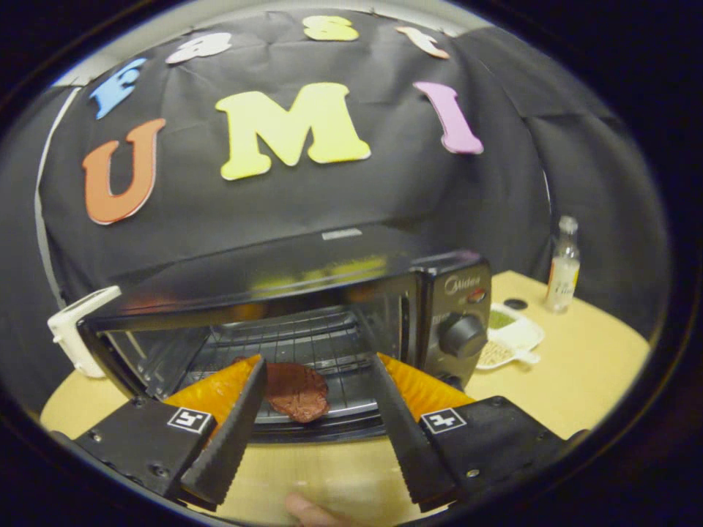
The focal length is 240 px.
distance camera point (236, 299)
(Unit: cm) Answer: ~12.1 centimeters
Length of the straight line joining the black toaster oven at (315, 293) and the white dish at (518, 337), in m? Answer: ~0.341 meters
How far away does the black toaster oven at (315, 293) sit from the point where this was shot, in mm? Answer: ~123 millimeters
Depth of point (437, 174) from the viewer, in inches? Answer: ~21.3 inches
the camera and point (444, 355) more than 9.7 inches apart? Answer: no
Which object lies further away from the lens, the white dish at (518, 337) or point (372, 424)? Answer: the white dish at (518, 337)
